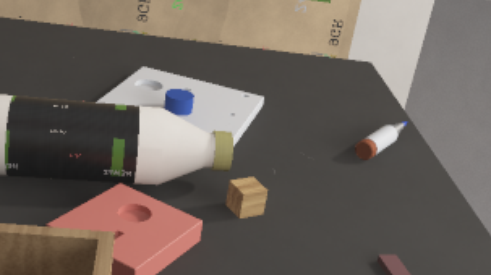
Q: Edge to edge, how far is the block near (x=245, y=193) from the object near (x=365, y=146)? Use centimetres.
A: 13.7 centimetres
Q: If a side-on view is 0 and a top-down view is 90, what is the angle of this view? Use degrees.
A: 25°
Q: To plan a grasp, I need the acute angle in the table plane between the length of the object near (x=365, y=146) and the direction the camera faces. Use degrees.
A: 30°
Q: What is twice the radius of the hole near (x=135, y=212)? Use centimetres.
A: 2.2 centimetres
